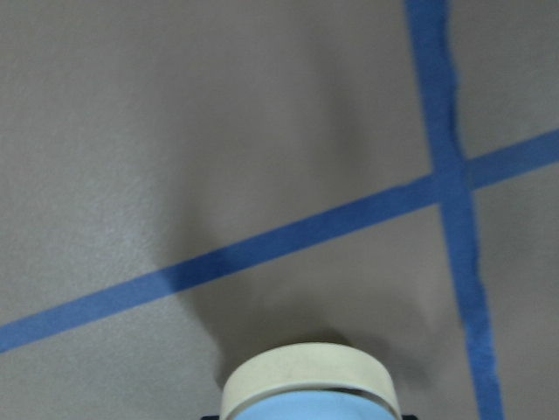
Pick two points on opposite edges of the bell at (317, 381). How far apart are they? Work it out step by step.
True size ≈ 5.7 cm
Endpoints: (226, 381), (392, 381)
Apparent size = 392 - 226 = 166 px
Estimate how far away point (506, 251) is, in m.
0.150
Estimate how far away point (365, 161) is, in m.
0.130
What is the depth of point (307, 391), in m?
0.124
